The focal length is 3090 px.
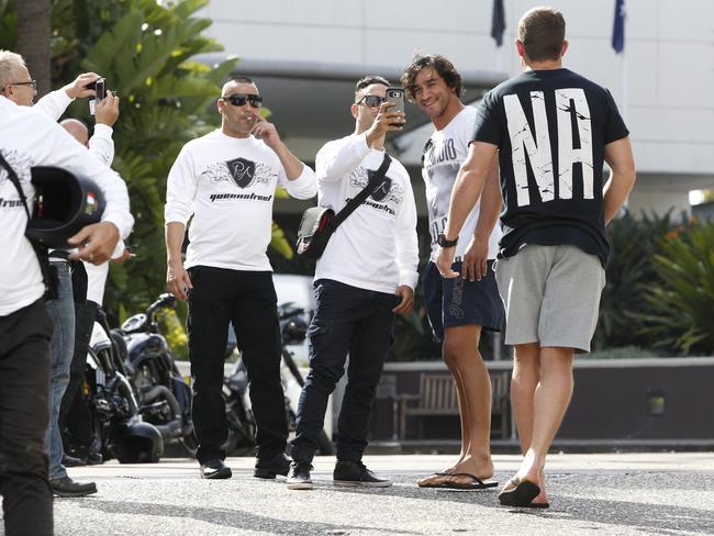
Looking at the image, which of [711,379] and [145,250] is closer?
[145,250]

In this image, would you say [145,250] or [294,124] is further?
[294,124]

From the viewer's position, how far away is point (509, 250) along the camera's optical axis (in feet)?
43.0

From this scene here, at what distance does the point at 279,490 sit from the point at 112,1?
1938 cm

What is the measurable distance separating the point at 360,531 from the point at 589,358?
31.1 m

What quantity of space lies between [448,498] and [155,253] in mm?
17848

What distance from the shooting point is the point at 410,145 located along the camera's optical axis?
56.7 m

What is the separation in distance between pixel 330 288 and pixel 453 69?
1.24 metres

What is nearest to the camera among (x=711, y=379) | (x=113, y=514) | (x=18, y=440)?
(x=18, y=440)

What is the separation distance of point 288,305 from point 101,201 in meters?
16.7

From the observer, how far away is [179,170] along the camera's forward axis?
15437 millimetres

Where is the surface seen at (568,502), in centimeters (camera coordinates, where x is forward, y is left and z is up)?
(1345, -92, -102)

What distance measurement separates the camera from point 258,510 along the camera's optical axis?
12.5m

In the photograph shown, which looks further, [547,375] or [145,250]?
[145,250]

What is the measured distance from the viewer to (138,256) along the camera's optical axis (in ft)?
101

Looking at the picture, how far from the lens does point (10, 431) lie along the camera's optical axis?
877 cm

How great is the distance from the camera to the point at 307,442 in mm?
14578

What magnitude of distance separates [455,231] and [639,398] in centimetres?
2663

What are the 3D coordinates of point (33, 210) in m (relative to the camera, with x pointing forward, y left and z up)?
(9.22, 0.97, 0.17)

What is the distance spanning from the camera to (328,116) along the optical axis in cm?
5419

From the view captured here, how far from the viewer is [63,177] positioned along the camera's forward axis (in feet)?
29.9

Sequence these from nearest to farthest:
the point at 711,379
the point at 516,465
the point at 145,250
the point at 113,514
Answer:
the point at 113,514 < the point at 516,465 < the point at 145,250 < the point at 711,379

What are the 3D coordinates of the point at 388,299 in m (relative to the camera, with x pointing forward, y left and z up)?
(15.16, -0.15, -0.15)
